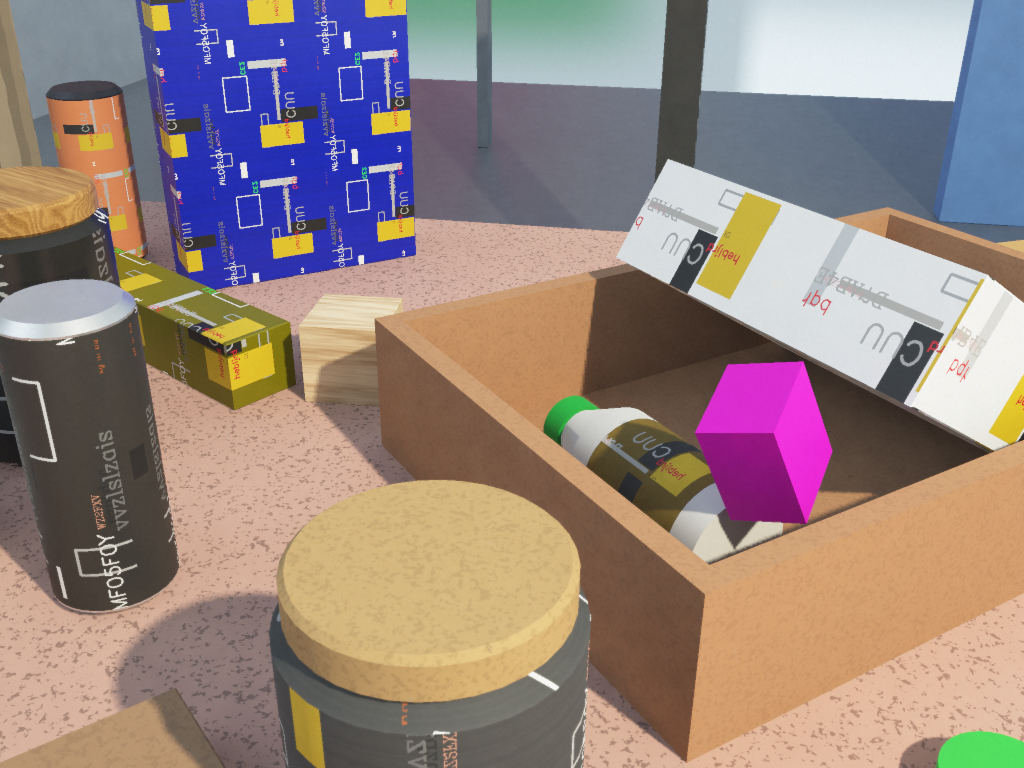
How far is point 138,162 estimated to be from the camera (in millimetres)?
3753

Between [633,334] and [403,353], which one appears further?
[633,334]

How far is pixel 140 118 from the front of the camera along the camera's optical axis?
4.370 metres

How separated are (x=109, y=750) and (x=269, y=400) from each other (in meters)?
0.296

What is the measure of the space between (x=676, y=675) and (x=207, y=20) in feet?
1.772

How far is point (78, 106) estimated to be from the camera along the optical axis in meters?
0.747

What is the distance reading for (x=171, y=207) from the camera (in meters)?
0.761

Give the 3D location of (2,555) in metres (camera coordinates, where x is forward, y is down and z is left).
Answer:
(0.480, 0.079, 0.234)

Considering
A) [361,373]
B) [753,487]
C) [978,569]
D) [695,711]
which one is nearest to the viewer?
[695,711]

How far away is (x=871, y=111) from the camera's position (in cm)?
456.6

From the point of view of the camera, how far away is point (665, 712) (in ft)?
1.236

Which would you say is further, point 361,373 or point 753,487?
point 361,373

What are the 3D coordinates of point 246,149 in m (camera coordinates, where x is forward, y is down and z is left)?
(0.739, -0.166, 0.188)

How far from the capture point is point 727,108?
4.604 metres

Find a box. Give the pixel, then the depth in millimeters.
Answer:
(842, 300), 455 millimeters

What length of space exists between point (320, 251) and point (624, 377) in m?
0.288

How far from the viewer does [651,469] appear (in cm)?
45.3

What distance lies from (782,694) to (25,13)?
4656 millimetres
